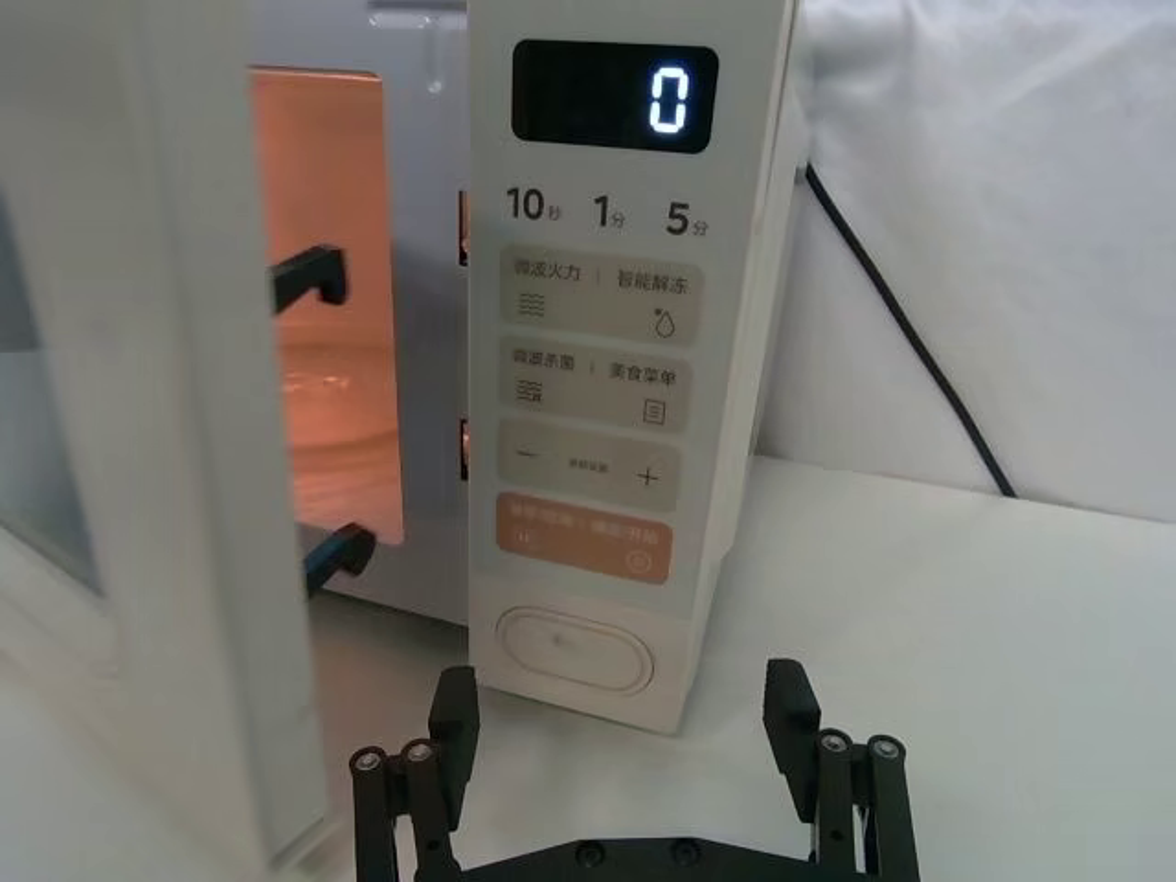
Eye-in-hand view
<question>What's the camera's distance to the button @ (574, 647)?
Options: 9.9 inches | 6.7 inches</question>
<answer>9.9 inches</answer>
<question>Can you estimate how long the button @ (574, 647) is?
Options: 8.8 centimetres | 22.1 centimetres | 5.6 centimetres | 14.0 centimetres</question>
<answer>5.6 centimetres</answer>
